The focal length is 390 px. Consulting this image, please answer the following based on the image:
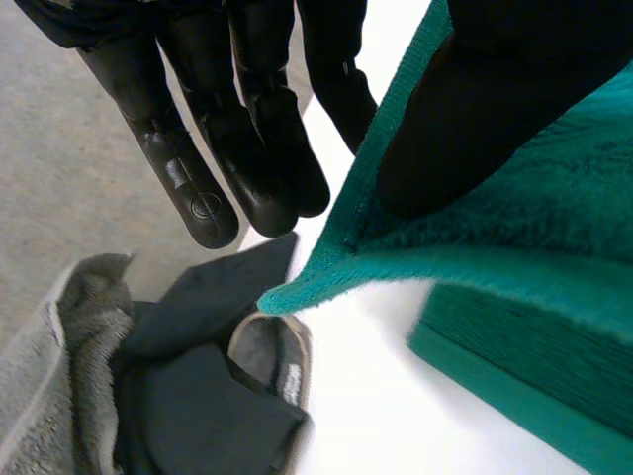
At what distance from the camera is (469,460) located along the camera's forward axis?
0.165m

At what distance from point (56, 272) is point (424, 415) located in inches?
21.17

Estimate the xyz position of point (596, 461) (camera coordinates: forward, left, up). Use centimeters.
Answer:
(13.1, -9.5, -7.5)

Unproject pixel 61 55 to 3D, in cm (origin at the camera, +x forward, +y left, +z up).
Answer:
(48.5, 32.2, 23.3)

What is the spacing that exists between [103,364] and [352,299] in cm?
17.7

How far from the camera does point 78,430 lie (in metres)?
0.239

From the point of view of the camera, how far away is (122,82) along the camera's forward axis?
0.391 ft

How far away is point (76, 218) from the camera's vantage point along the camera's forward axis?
1.733ft

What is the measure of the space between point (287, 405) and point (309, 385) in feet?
0.079

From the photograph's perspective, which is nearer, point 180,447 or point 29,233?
point 180,447

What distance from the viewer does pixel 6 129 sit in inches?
18.87

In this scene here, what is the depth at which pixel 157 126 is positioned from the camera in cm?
13.2

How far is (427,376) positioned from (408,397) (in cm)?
1.6

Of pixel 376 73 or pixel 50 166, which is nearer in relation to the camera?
pixel 376 73

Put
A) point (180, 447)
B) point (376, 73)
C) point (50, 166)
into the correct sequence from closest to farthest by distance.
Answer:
point (180, 447), point (376, 73), point (50, 166)

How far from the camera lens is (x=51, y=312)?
0.825 feet

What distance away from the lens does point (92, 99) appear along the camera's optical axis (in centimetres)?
50.6

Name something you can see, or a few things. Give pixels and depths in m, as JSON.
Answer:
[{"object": "grey towel", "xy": [49, 376], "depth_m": 0.225}]
